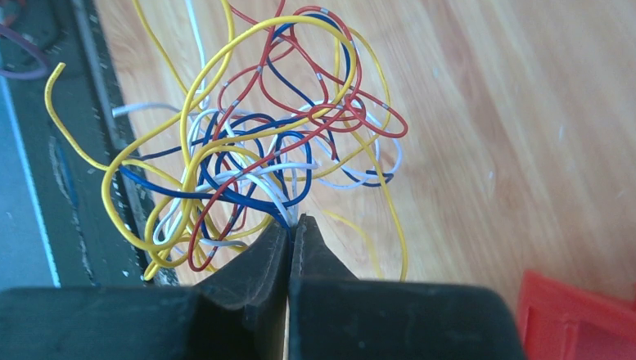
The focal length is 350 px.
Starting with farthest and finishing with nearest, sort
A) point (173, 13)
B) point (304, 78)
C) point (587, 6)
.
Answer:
1. point (173, 13)
2. point (304, 78)
3. point (587, 6)

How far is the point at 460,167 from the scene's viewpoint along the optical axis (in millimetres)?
213

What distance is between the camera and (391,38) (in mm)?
226

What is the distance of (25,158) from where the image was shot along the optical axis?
369 mm

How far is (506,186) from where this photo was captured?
0.671 feet

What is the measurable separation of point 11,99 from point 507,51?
1.581ft

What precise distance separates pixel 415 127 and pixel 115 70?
0.921 ft

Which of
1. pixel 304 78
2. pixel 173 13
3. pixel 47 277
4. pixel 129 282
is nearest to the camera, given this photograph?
pixel 304 78

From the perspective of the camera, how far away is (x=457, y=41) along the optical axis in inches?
8.33

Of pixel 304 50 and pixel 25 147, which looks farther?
pixel 25 147

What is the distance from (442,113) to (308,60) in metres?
0.091

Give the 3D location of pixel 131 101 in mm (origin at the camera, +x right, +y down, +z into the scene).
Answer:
(-171, -72, 314)

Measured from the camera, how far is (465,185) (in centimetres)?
21.2

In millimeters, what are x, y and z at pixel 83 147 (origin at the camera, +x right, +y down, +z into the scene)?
(-232, -32, 337)

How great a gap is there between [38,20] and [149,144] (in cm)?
19.6

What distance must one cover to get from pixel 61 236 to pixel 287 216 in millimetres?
338

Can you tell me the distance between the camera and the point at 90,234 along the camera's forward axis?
33.4cm

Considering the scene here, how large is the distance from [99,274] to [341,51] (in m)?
0.305

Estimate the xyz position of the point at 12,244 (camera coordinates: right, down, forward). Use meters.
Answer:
(-0.350, 0.074, 0.384)

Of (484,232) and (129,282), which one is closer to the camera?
(484,232)

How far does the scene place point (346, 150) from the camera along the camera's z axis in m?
0.239

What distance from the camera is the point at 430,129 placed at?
0.219m

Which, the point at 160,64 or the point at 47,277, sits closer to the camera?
the point at 160,64
